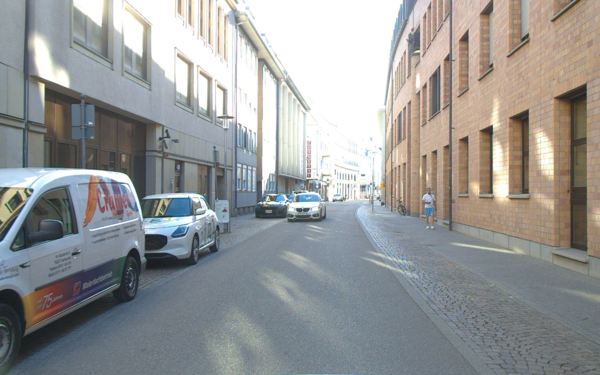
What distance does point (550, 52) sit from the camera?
37.8ft

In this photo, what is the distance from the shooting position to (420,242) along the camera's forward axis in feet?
53.7

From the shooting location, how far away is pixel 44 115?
11859 mm

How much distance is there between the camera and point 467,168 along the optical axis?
20138 millimetres

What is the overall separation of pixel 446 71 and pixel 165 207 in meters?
15.5

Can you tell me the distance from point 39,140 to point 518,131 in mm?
12252

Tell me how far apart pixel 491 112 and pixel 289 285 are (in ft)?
35.1

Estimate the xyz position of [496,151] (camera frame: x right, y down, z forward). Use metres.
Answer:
(5.98, -1.05, 15.50)

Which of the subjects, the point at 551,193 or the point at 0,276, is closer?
the point at 0,276

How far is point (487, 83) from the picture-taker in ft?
52.2

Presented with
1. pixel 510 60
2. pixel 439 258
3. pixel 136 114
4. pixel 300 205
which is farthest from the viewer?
pixel 300 205

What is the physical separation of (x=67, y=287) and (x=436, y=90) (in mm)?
23461

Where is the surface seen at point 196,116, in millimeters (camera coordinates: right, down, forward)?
(-4801, -3124, 23719)

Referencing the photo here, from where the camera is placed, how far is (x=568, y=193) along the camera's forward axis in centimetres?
1117

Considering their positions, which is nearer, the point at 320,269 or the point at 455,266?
the point at 320,269

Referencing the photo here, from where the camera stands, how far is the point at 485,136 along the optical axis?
1717cm

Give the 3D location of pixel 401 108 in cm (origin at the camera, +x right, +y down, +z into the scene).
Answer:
(749, -557, 3769)

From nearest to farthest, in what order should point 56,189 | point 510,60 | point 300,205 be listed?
point 56,189
point 510,60
point 300,205

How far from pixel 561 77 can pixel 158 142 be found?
1372cm

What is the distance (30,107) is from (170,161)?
358 inches

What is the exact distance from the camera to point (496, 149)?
15.5 meters

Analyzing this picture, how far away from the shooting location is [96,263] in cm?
613

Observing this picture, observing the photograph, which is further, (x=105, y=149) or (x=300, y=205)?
(x=300, y=205)
